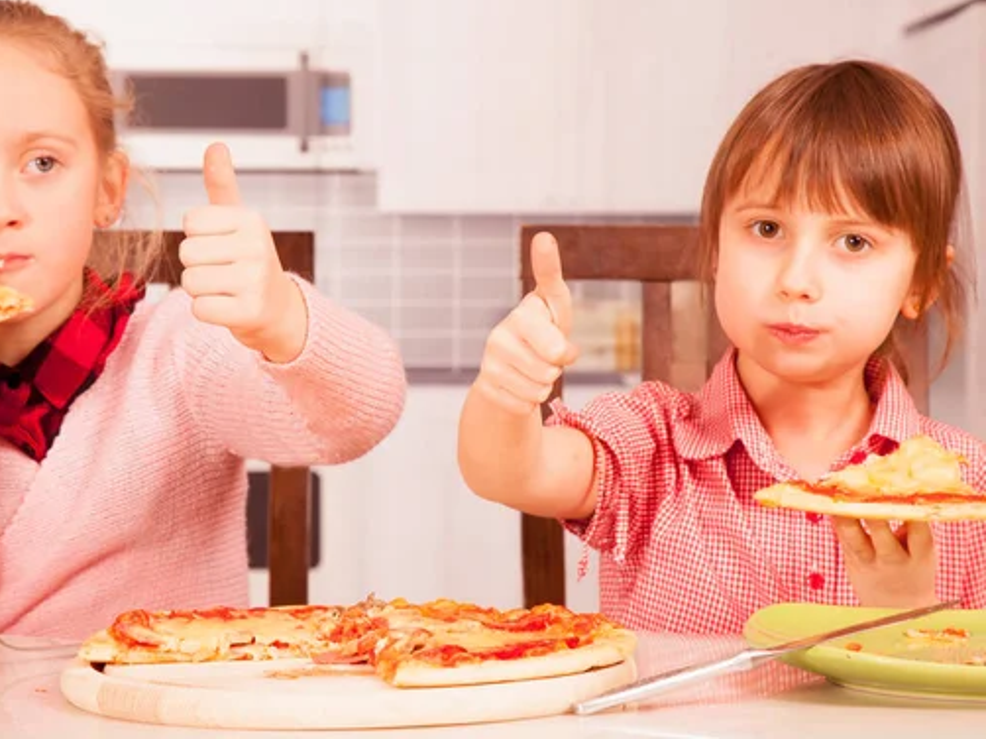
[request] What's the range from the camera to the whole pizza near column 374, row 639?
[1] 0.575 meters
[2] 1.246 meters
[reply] 2
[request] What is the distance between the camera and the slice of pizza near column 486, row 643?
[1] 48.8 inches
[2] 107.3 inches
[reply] 1
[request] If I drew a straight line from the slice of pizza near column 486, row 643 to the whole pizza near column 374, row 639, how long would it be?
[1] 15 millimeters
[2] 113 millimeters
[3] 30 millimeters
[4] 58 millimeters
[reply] 4
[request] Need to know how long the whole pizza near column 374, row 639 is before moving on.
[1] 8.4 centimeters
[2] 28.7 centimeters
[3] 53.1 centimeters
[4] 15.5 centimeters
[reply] 2
